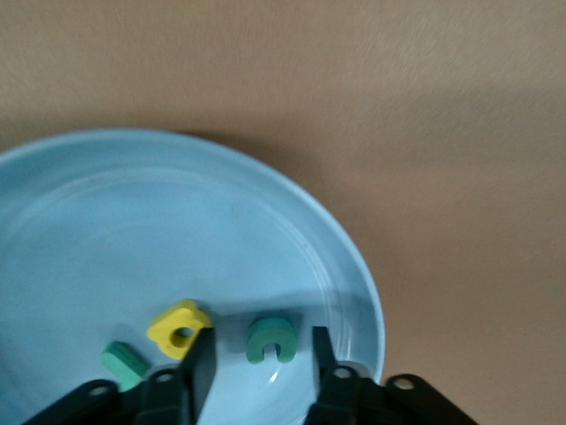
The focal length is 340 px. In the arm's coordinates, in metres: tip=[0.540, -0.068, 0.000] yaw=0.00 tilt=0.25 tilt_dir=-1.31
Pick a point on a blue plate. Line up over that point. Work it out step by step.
Blue plate: pixel (125, 223)
Spot straight below the gripper: (264, 346)
Gap right in the image ~ -0.056 m
Gap up in the image ~ 0.063 m
Image right, in the arm's axes = (cos(yaw), sin(yaw)) = (cos(0.00), sin(0.00)) = (1.000, 0.000)
Image up, in the arm's axes = (-sin(yaw), cos(yaw)) = (0.000, 1.000)
Move = gap right * image right + gap up * image up = -0.056 * (1.000, 0.000) + 0.063 * (0.000, 1.000) = (-0.056, 0.063) m
New position = tip + move = (0.540, -0.068) + (-0.056, 0.063) = (0.484, -0.005) m
Length of the move = sqrt((-0.056)**2 + 0.063**2) = 0.084 m
Lined up already (within 0.02 m)? 0.084 >= 0.02, so no
